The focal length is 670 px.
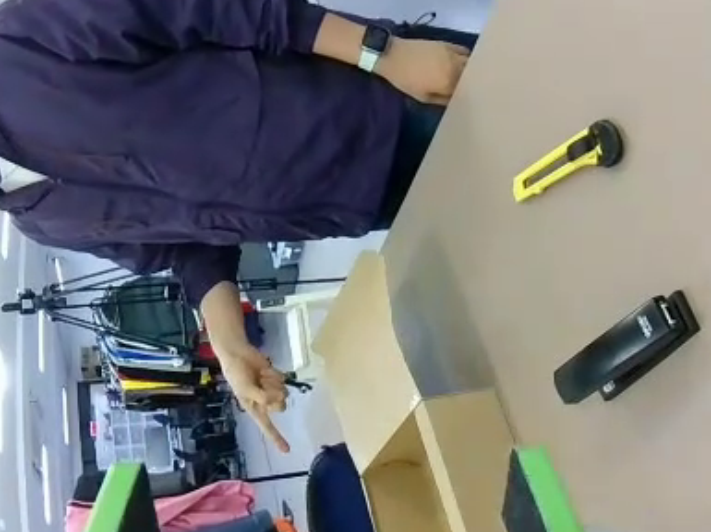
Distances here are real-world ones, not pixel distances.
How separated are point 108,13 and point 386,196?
0.441m

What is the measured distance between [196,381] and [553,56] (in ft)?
16.952

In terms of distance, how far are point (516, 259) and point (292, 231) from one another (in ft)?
1.281

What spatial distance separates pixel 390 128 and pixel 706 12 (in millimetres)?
510

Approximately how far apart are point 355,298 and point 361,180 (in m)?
0.172

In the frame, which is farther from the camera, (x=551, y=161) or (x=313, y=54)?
(x=313, y=54)

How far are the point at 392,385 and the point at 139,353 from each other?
15.126 ft

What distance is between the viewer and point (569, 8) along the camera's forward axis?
51.3 centimetres

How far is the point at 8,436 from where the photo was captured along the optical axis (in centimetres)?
554.8

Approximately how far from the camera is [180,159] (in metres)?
0.792

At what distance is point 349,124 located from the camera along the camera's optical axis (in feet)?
2.749

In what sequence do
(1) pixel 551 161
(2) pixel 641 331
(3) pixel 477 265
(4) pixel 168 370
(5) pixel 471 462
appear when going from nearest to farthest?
(2) pixel 641 331, (1) pixel 551 161, (5) pixel 471 462, (3) pixel 477 265, (4) pixel 168 370

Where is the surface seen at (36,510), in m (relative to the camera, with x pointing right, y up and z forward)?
(-3.160, -2.440, 5.845)

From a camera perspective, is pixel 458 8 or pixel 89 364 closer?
pixel 458 8

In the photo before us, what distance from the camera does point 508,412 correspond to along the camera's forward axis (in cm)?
65.8

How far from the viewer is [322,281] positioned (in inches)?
150.56

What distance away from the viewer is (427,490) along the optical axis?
83.5 cm

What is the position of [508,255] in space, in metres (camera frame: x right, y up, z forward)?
(0.149, 0.010, 0.643)

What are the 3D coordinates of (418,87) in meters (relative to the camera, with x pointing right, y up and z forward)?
(0.080, 0.222, 0.817)

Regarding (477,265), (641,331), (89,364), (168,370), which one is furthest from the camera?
(89,364)

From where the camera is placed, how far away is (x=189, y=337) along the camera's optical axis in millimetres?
4835

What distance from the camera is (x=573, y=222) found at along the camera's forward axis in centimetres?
54.4

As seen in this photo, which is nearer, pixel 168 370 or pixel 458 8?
pixel 458 8
